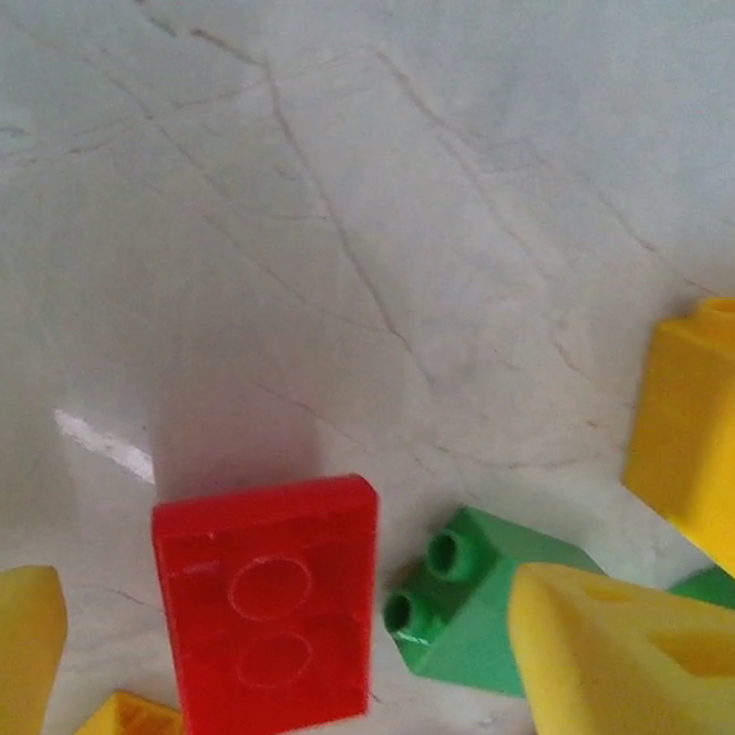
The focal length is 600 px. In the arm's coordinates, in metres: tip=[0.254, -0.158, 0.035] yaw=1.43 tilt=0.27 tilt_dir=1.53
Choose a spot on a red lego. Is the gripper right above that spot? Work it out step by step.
Red lego: at (267, 620)
Spot straight below the gripper: (285, 597)
Gap right in the picture ≈ -0.004 m
Gap up in the picture ≈ -0.003 m
Picture right, in the arm's axes = (cos(yaw), sin(yaw)) = (cos(1.43), sin(1.43)) = (0.140, 0.990)
Picture up, in the arm's axes = (-sin(yaw), cos(yaw)) = (-0.990, 0.140)
Move = gap right × picture right + gap up × picture up = -0.004 × (0.140, 0.990) + (-0.003) × (-0.990, 0.140) = (0.002, -0.004) m
Target = tip + move = (0.254, -0.158) + (0.002, -0.004) = (0.256, -0.162) m
Distance to move = √(0.002² + (-0.004)²) = 0.004 m
Lined up (within 0.02 m)? 0.004 < 0.02, so yes
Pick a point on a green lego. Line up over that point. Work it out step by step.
Green lego: at (481, 605)
Spot straight below the gripper: (285, 597)
Gap right in the picture ≈ 0.039 m
Gap up in the picture ≈ -0.017 m
Picture right, in the arm's axes = (cos(yaw), sin(yaw)) = (cos(1.43), sin(1.43)) = (0.140, 0.990)
Picture up, in the arm's axes = (-sin(yaw), cos(yaw)) = (-0.990, 0.140)
Move = gap right × picture right + gap up × picture up = 0.039 × (0.140, 0.990) + (-0.017) × (-0.990, 0.140) = (0.022, 0.036) m
Target = tip + move = (0.254, -0.158) + (0.022, 0.036) = (0.276, -0.122) m
Distance to move = √(0.022² + 0.036²) = 0.042 m
Already lined up (within 0.02 m)? 0.042 ≥ 0.02, so no
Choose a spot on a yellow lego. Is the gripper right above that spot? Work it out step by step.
Yellow lego: at (711, 444)
Spot straight below the gripper: (285, 597)
Gap right in the picture ≈ 0.078 m
Gap up in the picture ≈ 0.014 m
Picture right, in the arm's axes = (cos(yaw), sin(yaw)) = (cos(1.43), sin(1.43)) = (0.140, 0.990)
Picture up, in the arm's axes = (-sin(yaw), cos(yaw)) = (-0.990, 0.140)
Move = gap right × picture right + gap up × picture up = 0.078 × (0.140, 0.990) + 0.014 × (-0.990, 0.140) = (-0.003, 0.079) m
Target = tip + move = (0.254, -0.158) + (-0.003, 0.079) = (0.251, -0.079) m
Distance to move = √((-0.003)² + 0.079²) = 0.079 m
Lined up (within 0.02 m)? 0.079 ≥ 0.02, so no
